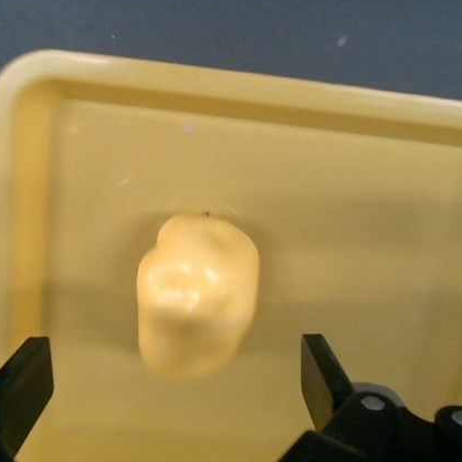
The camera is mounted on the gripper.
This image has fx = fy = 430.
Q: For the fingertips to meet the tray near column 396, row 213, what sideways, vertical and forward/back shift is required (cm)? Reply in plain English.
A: Should be 12.5 centimeters right, 4.7 centimeters up and 9.6 centimeters forward.
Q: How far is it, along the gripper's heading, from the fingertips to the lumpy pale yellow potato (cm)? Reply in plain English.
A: 4.1 centimeters along the approach axis.
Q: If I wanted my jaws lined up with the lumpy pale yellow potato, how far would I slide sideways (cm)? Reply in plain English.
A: Something like 0.7 centimeters right.
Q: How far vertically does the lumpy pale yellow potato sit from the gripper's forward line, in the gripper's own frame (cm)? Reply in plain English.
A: Jog 2.3 centimeters up.
